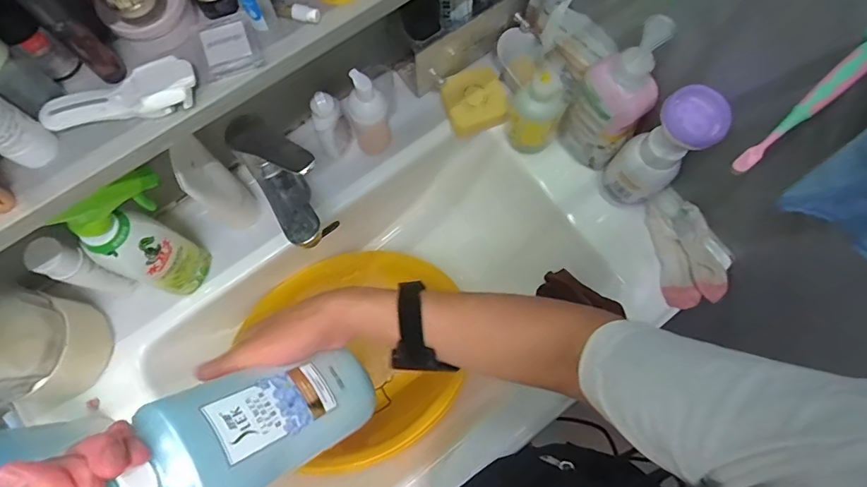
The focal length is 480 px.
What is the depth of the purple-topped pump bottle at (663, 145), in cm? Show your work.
Edges: (605, 193), (721, 94)
Actual size across the line of sight ≈ 17.9 cm
Size in pixels = √((721 - 605)² + (193 - 94)²) = 153 px
Distance from the camera = focal length · actual size / size in pixels = 480 · 17.9 / 153 = 56.2 cm
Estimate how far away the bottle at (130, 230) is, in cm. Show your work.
Edges: (111, 183), (188, 294)
Actual size across the line of sight ≈ 14.3 cm
Size in pixels = √((188 - 111)² + (294 - 183)²) = 135 px
Distance from the camera = focal length · actual size / size in pixels = 480 · 14.3 / 135 = 50.8 cm
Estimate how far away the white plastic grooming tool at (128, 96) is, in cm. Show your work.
Edges: (39, 121), (195, 75)
Actual size across the line of sight ≈ 11.0 cm
Size in pixels = √((195 - 39)² + (121 - 75)²) = 163 px
Distance from the camera = focal length · actual size / size in pixels = 480 · 11.0 / 163 = 32.4 cm
